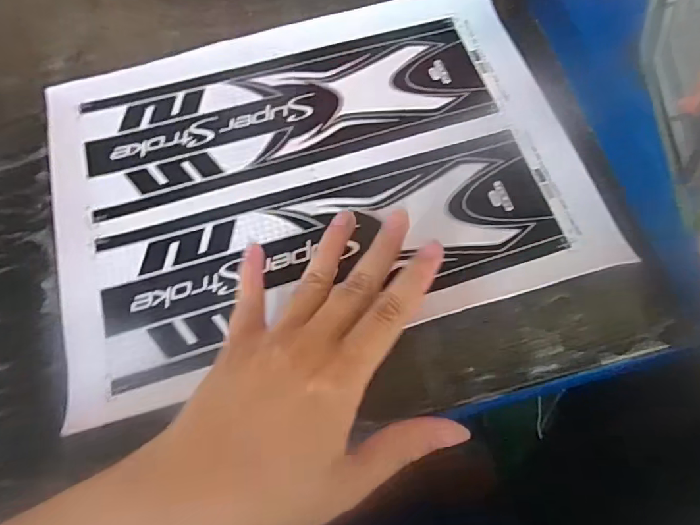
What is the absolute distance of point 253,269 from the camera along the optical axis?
27.0cm

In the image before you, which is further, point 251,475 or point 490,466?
point 490,466

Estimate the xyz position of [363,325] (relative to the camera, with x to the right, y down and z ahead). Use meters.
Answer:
(0.007, 0.030, 0.230)

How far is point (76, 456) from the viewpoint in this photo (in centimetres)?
25.1

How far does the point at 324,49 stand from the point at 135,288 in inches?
8.16

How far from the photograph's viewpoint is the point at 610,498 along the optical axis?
17.27 inches

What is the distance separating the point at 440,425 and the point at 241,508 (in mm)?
90

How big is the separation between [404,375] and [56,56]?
1.086ft

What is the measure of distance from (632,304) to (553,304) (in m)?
0.044

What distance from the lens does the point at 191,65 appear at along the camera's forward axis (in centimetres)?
35.5

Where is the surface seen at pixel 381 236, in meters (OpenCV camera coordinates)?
(0.018, -0.014, 0.266)

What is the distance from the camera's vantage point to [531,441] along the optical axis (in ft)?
1.622

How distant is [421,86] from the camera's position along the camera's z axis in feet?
1.102

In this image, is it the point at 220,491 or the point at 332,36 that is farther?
the point at 332,36

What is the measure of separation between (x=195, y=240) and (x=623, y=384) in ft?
1.291

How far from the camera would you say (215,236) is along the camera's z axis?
0.299 metres

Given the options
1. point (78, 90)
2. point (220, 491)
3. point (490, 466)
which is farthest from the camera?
point (490, 466)

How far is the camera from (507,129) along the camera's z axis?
12.42 inches

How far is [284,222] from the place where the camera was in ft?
0.979

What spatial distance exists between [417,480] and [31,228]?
0.459 meters

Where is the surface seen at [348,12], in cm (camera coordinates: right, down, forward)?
(0.0, -18.7, 36.1)

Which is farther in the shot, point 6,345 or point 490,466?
point 490,466

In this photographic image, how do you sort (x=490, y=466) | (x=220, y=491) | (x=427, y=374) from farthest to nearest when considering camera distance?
(x=490, y=466) > (x=427, y=374) > (x=220, y=491)
